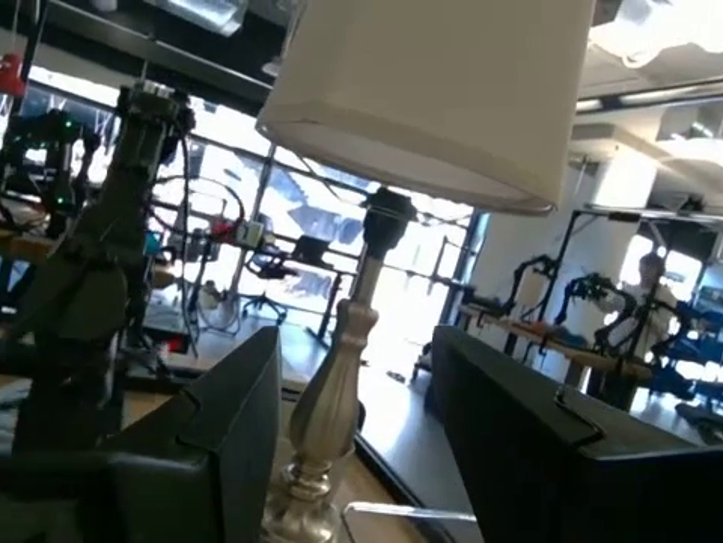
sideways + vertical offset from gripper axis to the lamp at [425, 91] right: 2.2 in; up: 2.0 in
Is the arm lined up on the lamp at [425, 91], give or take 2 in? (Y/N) N
